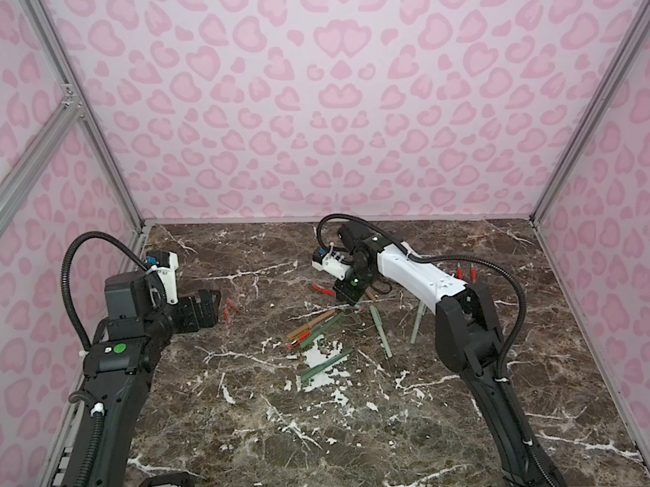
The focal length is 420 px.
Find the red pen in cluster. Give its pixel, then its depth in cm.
(293, 344), 97.2 cm
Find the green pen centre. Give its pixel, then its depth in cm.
(375, 312), 102.5 cm
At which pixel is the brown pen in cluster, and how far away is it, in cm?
(333, 312), 102.3 cm
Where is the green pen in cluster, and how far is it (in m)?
(321, 329), 0.995 m
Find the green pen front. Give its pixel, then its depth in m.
(348, 352), 0.960 m
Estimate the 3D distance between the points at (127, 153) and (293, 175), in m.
0.44
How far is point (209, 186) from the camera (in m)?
1.18
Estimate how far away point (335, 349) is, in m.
0.97
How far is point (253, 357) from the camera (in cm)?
95.8
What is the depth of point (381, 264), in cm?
79.3
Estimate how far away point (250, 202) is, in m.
1.23
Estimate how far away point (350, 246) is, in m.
0.91
